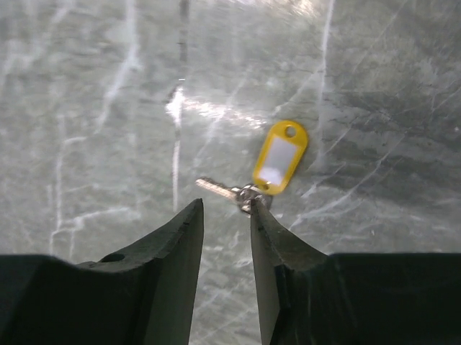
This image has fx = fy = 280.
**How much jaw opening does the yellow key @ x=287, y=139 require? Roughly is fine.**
2 cm

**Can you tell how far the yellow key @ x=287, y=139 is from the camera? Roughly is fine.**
16 cm

